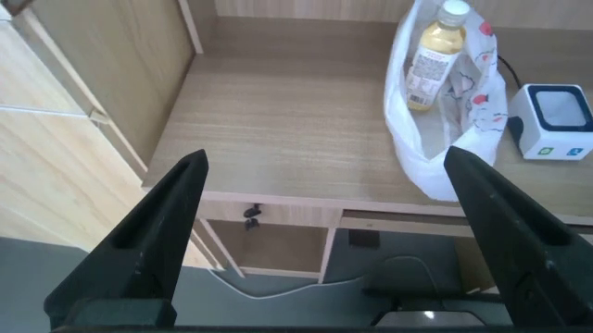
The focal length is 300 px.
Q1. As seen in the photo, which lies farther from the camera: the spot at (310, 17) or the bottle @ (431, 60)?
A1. spot at (310, 17)

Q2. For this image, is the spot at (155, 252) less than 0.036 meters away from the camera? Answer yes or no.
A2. no

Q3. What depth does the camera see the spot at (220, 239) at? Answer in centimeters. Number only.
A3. 77.3

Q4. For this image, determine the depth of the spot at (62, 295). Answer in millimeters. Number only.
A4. 69

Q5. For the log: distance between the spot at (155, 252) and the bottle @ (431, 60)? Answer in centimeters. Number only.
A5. 50.3

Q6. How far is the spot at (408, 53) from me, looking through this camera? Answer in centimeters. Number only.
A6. 53.4

